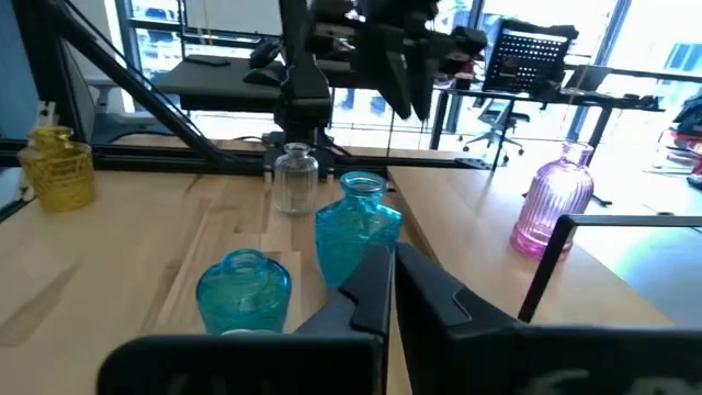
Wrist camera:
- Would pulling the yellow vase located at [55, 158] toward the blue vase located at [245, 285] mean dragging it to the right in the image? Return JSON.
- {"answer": "yes"}
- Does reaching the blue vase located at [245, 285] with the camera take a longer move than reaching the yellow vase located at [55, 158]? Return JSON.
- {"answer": "no"}
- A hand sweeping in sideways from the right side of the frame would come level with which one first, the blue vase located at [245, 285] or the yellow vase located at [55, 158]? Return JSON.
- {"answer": "the blue vase"}
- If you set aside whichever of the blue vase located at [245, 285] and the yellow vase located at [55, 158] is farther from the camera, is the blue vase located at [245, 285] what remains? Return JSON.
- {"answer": "yes"}
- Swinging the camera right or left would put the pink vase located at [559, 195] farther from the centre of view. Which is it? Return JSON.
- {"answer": "left"}
